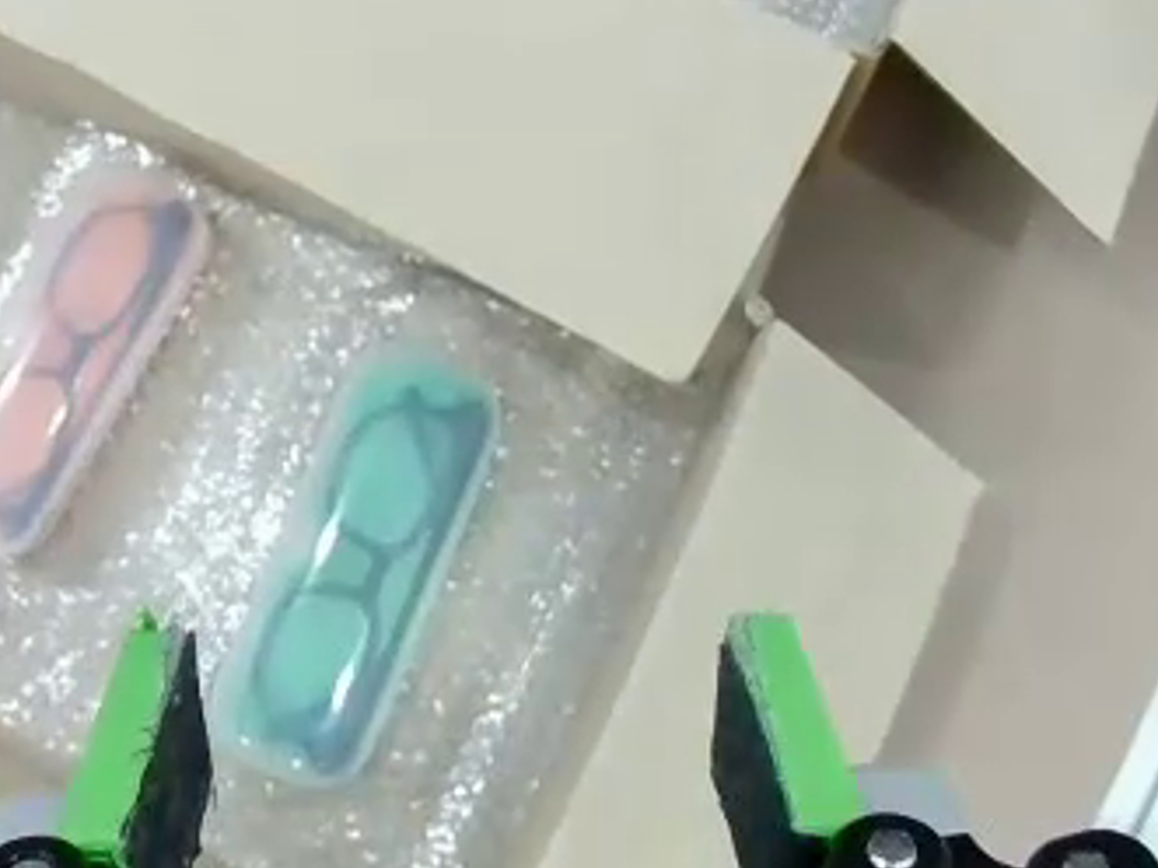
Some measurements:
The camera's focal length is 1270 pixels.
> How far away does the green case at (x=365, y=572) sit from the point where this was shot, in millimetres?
Around 457 millimetres
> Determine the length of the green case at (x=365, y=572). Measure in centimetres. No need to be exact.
Around 16 centimetres
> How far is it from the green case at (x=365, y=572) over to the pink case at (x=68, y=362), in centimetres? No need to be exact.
Around 15 centimetres
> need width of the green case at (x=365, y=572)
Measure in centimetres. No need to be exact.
Around 6 centimetres
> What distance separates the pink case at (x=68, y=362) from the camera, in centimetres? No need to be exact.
Around 51 centimetres
